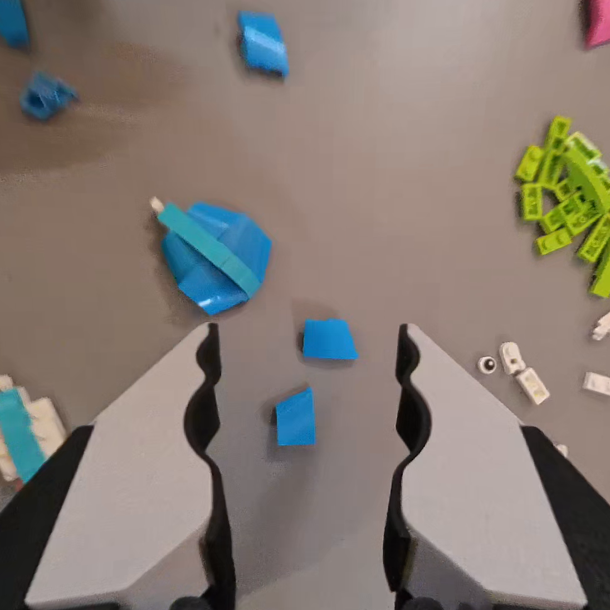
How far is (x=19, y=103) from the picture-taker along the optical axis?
0.19 m

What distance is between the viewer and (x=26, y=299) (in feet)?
0.60

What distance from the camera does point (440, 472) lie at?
78mm

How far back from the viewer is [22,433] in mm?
166

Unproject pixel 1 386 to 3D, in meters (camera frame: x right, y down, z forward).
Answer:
(-0.117, 0.033, 0.171)

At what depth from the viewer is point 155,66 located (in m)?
0.20

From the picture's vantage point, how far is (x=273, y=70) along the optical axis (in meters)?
0.21

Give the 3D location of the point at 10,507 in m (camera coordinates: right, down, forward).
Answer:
(-0.050, 0.034, 0.072)

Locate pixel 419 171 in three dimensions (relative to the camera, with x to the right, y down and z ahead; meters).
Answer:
(0.052, -0.058, 0.214)

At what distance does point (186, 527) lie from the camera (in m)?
0.07

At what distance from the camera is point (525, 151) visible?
0.22 meters

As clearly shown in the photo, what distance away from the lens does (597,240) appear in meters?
0.22
